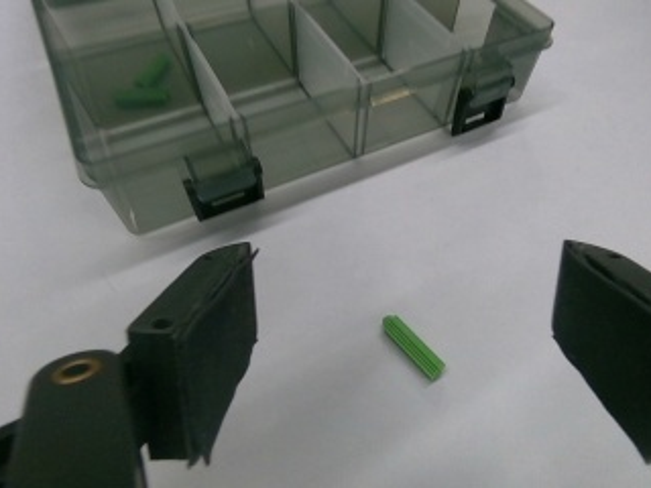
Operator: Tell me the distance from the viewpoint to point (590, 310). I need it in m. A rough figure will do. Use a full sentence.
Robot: The camera is separated from point (590, 310) by 0.08 m.
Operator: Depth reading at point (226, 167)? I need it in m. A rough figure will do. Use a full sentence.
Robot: Seen from the camera, point (226, 167) lies at a depth of 0.15 m.
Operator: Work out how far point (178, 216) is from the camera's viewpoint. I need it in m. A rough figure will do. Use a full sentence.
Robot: From where the picture was taken, point (178, 216) is about 0.17 m away.
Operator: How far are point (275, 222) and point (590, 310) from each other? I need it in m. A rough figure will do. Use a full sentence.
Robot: A string stretched from point (275, 222) to point (590, 310) would measure 0.12 m.
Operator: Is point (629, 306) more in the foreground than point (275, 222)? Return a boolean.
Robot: true
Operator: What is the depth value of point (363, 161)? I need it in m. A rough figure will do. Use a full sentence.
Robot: The camera is separated from point (363, 161) by 0.20 m.
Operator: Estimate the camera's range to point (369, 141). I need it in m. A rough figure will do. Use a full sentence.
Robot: Seen from the camera, point (369, 141) lies at a depth of 0.19 m.
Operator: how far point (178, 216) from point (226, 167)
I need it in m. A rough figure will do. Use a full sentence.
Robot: distance from point (178, 216) to point (226, 167) is roughly 0.03 m
